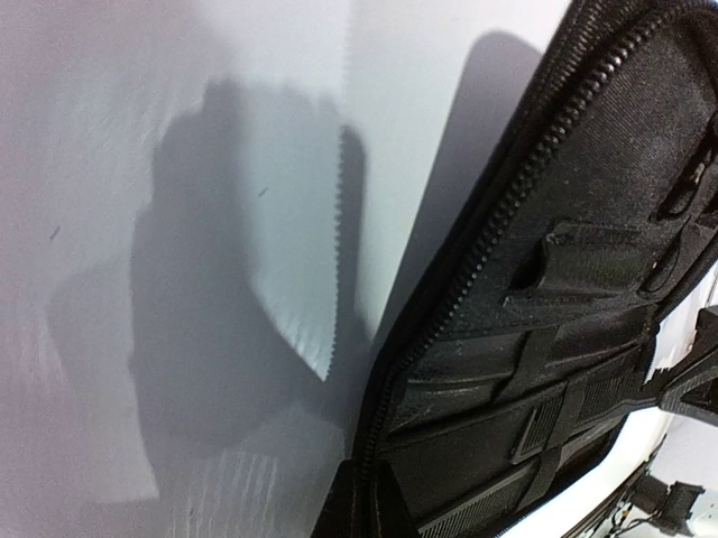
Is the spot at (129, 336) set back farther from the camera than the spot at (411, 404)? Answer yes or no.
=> No.
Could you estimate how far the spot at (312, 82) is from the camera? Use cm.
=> 6.6 centimetres.
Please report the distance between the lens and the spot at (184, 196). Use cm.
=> 6.1 centimetres.
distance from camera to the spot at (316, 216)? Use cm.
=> 7.4 centimetres.
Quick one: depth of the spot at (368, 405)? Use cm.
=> 9.0 centimetres.
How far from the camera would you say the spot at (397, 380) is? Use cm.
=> 8.5 centimetres.
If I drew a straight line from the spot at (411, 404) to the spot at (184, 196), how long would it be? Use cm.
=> 6.9 centimetres.
